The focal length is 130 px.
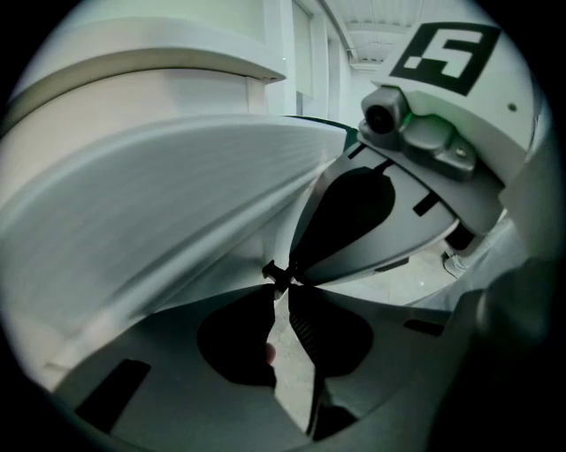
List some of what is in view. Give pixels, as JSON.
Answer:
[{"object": "drawer handle", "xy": [268, 268]}]

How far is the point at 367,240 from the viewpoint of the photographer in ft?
0.237

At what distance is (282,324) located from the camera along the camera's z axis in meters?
0.467

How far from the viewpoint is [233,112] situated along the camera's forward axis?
0.168 meters

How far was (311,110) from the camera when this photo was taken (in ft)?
4.939

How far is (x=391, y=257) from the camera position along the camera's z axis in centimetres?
5.8

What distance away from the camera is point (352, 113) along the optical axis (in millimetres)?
1736

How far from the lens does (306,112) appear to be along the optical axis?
155.1 centimetres

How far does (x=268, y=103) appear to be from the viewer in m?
0.905
